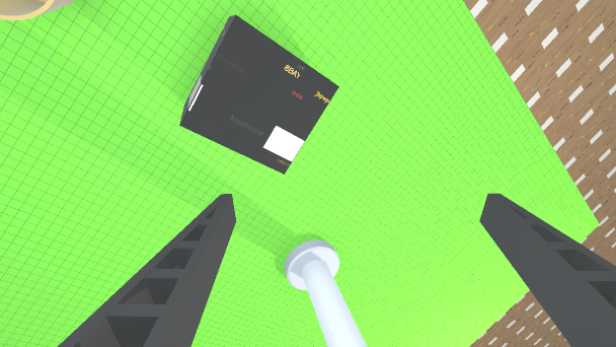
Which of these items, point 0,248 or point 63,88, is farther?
point 0,248

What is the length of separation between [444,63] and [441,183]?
19.8 centimetres

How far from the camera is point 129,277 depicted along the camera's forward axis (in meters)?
0.424

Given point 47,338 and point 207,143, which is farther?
point 47,338

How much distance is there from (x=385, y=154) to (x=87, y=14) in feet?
1.279

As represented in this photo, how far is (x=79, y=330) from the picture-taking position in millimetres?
67

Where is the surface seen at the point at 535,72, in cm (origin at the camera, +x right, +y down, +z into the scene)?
(115.8, -51.2, 155.8)

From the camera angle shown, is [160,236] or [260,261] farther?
[260,261]

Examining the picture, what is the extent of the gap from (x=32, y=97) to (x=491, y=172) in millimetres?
656

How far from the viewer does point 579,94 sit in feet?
5.631

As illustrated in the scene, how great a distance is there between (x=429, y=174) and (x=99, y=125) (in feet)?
1.521

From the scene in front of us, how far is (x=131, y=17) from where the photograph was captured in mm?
302

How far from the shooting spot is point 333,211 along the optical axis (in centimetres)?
48.0

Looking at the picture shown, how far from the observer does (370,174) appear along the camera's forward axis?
47.0cm

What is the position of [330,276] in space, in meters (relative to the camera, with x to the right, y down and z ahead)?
(0.035, 0.155, 0.460)

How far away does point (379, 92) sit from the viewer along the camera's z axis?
416mm

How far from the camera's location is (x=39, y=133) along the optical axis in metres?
0.321
